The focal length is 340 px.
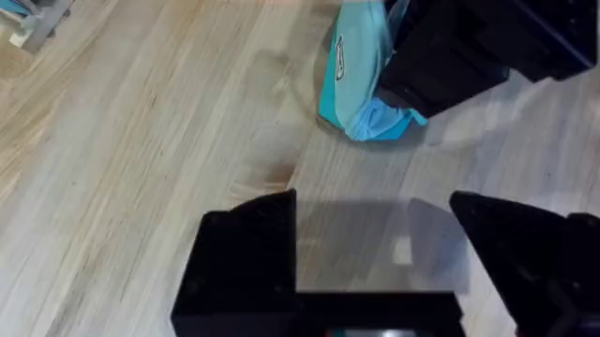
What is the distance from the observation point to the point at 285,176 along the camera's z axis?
301 millimetres

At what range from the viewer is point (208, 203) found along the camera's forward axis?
0.299 metres

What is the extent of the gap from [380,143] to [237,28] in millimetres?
174

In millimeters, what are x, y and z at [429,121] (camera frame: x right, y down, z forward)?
(118, -45, 305)

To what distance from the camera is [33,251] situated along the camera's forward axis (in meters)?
0.297

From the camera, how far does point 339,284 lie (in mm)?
283

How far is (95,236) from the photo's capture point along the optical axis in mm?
298

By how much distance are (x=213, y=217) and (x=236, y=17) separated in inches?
9.58

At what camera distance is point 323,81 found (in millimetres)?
313

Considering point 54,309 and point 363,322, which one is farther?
point 54,309

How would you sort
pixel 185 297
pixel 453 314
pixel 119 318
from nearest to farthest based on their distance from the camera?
pixel 453 314 → pixel 185 297 → pixel 119 318

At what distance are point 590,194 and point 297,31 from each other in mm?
293

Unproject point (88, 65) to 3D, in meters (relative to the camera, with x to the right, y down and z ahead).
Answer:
(-0.200, -0.103, 0.327)

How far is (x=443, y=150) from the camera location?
0.300 metres

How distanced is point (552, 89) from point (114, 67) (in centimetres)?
40.4

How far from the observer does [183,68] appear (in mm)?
322

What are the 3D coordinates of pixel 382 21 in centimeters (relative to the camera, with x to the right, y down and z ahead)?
(5.3, -9.5, 21.5)

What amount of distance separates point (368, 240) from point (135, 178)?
21.2cm

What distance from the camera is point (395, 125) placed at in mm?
279

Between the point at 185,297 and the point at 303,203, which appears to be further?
the point at 303,203

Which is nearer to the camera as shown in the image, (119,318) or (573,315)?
(573,315)

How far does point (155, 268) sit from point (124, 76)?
0.594 ft

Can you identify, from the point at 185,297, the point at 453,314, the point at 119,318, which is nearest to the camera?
the point at 453,314
